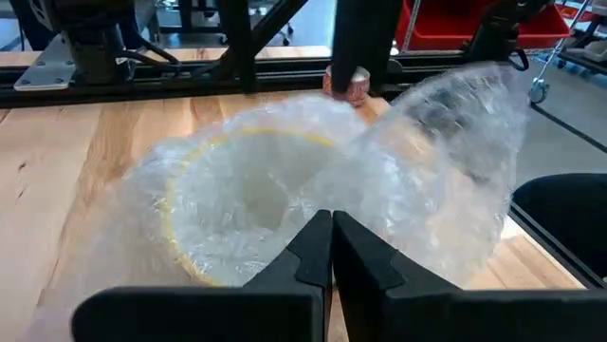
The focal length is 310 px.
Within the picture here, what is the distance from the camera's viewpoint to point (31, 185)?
0.234 meters

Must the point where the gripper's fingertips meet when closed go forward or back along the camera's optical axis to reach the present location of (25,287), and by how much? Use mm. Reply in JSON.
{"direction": "forward", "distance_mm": 67}

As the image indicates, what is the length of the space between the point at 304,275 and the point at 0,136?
13.73 inches

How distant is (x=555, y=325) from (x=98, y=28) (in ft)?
1.402

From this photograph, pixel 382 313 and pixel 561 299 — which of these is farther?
pixel 382 313

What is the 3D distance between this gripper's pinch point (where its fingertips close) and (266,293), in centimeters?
7.7

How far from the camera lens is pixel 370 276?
6.4 centimetres

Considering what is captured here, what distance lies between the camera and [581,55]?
240.9 centimetres

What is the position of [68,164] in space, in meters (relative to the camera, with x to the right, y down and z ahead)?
(-0.200, -0.007, 0.257)

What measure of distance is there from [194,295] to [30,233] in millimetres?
242

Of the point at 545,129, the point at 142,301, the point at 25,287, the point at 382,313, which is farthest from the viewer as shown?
the point at 545,129

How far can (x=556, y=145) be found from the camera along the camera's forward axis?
169.5 centimetres

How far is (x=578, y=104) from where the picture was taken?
2.067m

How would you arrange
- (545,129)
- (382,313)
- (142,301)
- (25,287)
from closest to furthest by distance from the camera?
(142,301)
(382,313)
(25,287)
(545,129)

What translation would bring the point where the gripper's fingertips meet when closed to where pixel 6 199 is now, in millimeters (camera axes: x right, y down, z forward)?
(-227, 0, 110)

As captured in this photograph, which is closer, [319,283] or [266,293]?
[266,293]

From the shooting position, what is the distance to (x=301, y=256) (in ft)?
0.236

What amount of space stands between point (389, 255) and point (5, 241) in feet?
0.808

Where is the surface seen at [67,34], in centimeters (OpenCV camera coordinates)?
(-25.7, -14.9, 32.7)

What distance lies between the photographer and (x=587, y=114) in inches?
77.53

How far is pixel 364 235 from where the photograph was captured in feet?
0.280

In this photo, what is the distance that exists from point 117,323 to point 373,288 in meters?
0.046

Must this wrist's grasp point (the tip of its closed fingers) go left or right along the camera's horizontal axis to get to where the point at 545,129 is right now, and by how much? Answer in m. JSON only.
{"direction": "right", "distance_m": 1.412}

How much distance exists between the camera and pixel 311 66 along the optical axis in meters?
0.432

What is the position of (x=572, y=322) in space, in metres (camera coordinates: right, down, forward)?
(0.031, 0.017, 0.035)

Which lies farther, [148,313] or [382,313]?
[382,313]

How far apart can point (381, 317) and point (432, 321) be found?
2.0 centimetres
